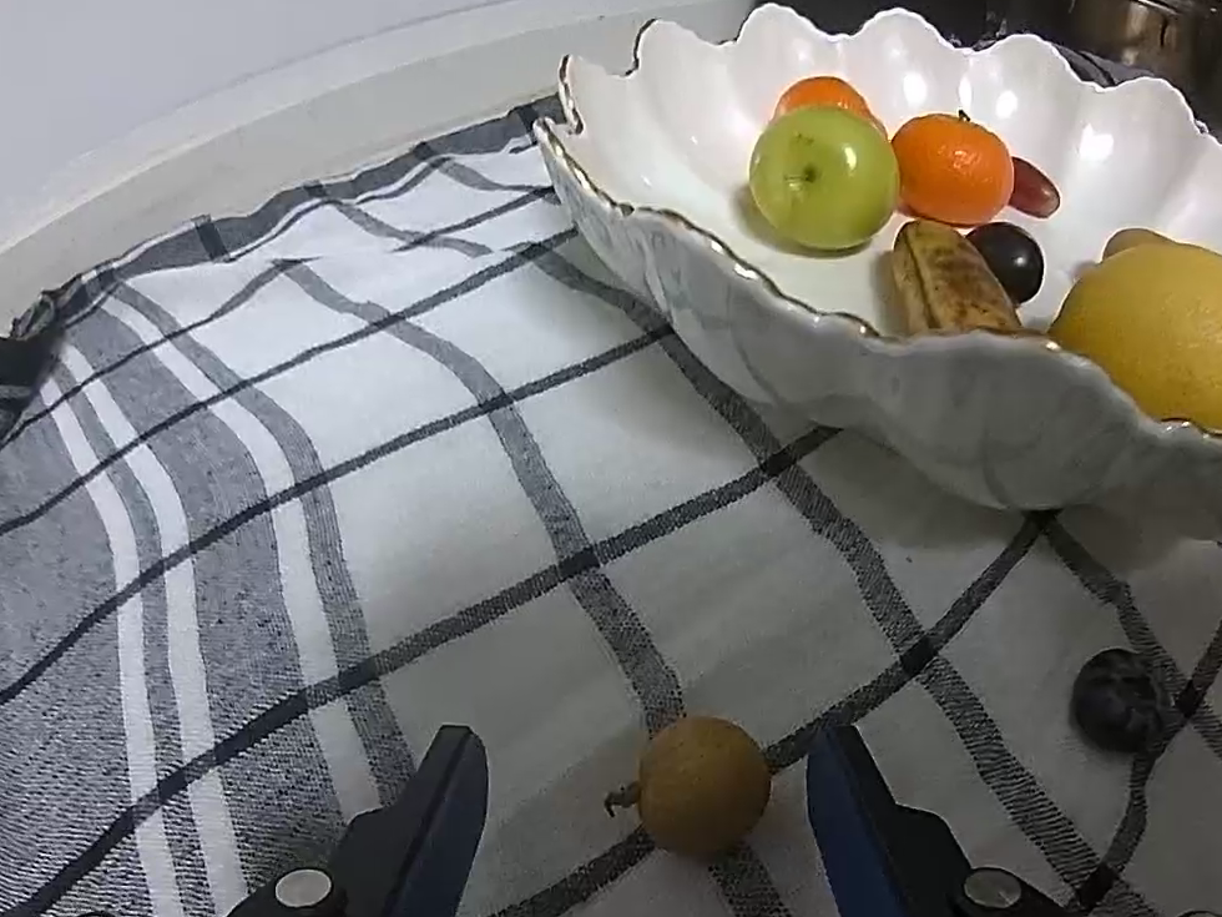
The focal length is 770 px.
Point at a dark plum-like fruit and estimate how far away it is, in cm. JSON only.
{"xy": [1117, 695], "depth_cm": 12.5}
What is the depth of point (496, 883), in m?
0.122
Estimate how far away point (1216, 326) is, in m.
0.133
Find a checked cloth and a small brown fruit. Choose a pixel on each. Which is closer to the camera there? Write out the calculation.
Checked cloth: at (432, 474), depth ≈ 18.6 cm
Small brown fruit: at (702, 786), depth ≈ 11.5 cm
Depths: 11.5 < 18.6
Closer: small brown fruit
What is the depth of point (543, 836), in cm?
12.7
